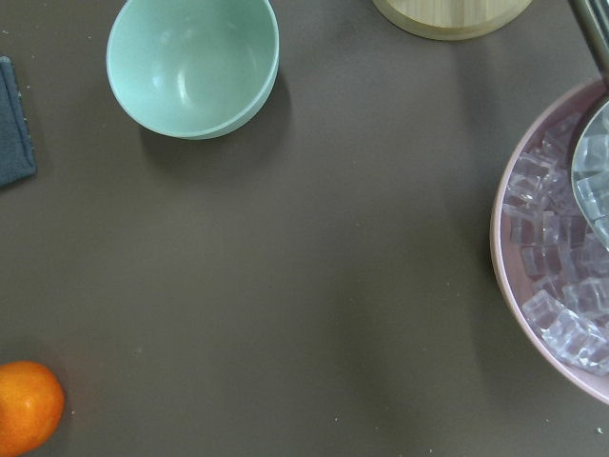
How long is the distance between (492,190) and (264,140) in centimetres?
18.8

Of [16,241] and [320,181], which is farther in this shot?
[16,241]

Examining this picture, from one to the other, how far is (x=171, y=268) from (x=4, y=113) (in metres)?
0.21

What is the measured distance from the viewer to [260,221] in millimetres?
367

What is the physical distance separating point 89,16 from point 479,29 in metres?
0.35

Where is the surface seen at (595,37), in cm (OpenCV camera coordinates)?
(15.0, -9.8, 22.7)

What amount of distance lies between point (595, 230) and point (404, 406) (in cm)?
18.4

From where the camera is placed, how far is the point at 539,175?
27.2 cm

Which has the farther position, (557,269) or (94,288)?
(94,288)

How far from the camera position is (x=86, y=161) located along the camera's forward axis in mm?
395

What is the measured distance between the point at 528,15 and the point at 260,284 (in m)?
0.31

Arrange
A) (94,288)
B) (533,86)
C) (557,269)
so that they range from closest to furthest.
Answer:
(557,269) < (533,86) < (94,288)

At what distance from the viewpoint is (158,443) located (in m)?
0.36

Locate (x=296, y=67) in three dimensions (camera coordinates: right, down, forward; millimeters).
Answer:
(-8, -136, 375)

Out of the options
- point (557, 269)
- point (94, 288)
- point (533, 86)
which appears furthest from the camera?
point (94, 288)

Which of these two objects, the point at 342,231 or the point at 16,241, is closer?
the point at 342,231

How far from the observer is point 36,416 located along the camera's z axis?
335 mm

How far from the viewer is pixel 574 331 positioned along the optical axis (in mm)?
265

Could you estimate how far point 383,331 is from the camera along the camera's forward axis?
0.34m

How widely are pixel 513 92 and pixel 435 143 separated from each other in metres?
0.07

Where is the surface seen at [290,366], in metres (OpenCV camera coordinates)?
(-0.012, 0.111, 0.352)

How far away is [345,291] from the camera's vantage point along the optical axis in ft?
1.15

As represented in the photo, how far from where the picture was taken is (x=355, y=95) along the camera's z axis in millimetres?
365
